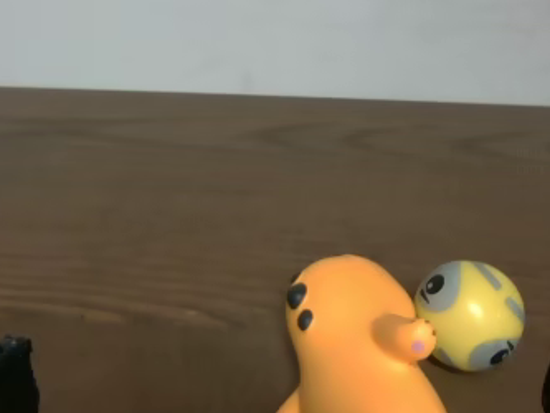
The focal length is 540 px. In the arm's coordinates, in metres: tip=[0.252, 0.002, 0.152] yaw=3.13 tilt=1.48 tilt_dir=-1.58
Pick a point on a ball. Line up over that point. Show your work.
Ball: at (468, 296)
Spot straight below the gripper: below the picture
Offset right in the picture ≈ 0.098 m
Offset up in the picture ≈ 0.138 m
Picture right, in the arm's axes = (cos(yaw), sin(yaw)) = (cos(3.13), sin(3.13)) = (-1.000, 0.012)
Picture up, in the arm's axes = (-sin(yaw), cos(yaw)) = (-0.012, -1.000)
Move = offset right × picture right + offset up × picture up = 0.098 × (-1.000, 0.012) + 0.138 × (-0.012, -1.000) = (-0.100, -0.137) m
New position = tip + move = (0.252, 0.002) + (-0.100, -0.137) = (0.152, -0.135) m
Length of the move = √((-0.100)² + (-0.137)²) = 0.170 m
Lined up before moving (within 0.02 m)? 0.170 ≥ 0.02, so no
